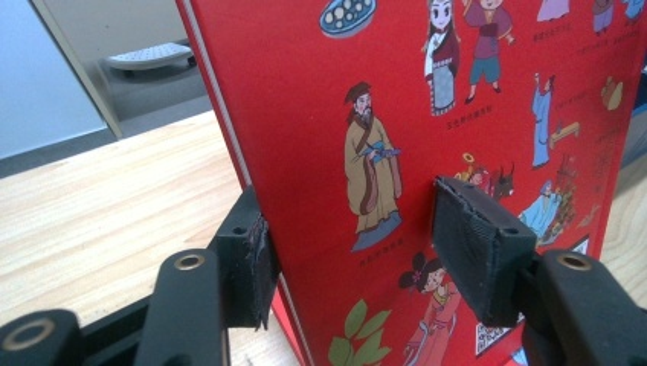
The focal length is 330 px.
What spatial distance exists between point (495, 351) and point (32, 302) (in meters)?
0.31

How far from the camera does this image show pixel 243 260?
0.07m

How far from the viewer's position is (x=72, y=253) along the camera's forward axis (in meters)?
0.27

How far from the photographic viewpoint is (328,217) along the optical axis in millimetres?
81

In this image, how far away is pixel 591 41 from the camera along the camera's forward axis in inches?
4.26

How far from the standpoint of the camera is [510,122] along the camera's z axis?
0.332 feet

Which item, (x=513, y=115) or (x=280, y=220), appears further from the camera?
(x=513, y=115)

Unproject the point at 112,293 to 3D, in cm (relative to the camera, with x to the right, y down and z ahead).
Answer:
(-15.7, 8.2, 24.3)

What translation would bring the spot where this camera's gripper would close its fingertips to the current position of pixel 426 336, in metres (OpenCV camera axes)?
(0.029, 0.050, 0.010)

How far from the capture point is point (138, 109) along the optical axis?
1.54 meters

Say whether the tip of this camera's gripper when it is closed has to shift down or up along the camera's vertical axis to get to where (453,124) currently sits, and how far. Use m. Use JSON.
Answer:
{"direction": "up", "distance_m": 0.024}

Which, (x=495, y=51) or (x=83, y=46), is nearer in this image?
(x=495, y=51)

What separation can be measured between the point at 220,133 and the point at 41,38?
3.635ft

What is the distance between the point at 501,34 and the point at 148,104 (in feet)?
5.76

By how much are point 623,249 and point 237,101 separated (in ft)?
1.05

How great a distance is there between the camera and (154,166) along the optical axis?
13.49 inches

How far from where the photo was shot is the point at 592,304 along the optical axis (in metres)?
0.05

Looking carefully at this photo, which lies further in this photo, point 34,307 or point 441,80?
point 34,307

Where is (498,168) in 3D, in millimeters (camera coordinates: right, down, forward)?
(56, -5, 105)

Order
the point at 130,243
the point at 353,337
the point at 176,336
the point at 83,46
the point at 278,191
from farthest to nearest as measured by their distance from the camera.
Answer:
the point at 83,46 > the point at 130,243 > the point at 353,337 > the point at 278,191 > the point at 176,336

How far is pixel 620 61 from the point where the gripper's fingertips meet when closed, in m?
0.12

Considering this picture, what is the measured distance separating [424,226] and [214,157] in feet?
0.96

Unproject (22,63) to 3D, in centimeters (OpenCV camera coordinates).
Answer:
(-97.5, -38.7, 106.3)

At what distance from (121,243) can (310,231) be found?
0.26 metres

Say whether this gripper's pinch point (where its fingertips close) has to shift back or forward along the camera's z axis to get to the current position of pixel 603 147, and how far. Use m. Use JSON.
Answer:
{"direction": "forward", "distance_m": 0.032}

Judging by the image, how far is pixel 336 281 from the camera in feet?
0.29

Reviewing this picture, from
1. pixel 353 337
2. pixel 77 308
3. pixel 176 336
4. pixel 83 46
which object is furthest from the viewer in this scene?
pixel 83 46
